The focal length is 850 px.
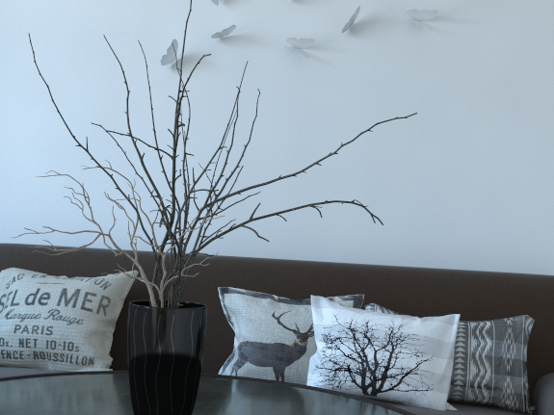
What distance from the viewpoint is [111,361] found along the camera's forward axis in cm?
279

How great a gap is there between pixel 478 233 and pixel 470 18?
0.77m

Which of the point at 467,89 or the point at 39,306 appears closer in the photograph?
the point at 39,306

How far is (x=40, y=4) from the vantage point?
3.36 meters

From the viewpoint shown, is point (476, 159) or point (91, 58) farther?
point (91, 58)

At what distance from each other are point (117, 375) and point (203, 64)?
1.31 metres

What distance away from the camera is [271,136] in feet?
10.5

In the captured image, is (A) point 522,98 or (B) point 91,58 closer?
(A) point 522,98

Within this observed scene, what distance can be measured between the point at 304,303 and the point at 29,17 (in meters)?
1.65

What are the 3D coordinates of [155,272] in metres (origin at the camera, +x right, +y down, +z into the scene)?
(-0.28, 0.15, 1.97)

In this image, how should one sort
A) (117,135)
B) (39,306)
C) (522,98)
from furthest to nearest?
(117,135) > (522,98) > (39,306)

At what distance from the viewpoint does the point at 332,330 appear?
261 centimetres

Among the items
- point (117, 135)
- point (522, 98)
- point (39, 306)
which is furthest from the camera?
point (117, 135)

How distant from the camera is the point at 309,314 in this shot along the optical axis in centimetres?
269

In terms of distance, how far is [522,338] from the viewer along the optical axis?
2678 millimetres

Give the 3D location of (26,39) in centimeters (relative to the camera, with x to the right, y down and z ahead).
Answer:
(-100, -67, 337)

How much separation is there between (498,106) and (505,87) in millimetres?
72

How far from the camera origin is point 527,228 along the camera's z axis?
306 cm

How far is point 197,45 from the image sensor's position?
3.26 m

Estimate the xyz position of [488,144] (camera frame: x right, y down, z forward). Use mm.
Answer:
(750, -224, 3084)

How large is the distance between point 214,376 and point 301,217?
33.3 inches

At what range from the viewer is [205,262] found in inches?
118

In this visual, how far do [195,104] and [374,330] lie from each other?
46.5 inches
